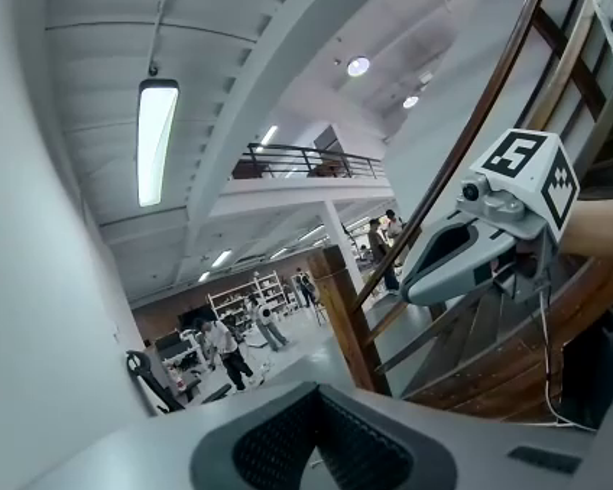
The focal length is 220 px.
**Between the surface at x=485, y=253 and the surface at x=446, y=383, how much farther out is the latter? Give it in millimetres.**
749

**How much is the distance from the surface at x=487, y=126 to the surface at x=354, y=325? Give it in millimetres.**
2018

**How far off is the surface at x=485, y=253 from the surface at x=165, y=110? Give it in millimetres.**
1366

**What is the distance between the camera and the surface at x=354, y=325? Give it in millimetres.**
1160

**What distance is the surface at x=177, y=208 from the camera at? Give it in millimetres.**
2719

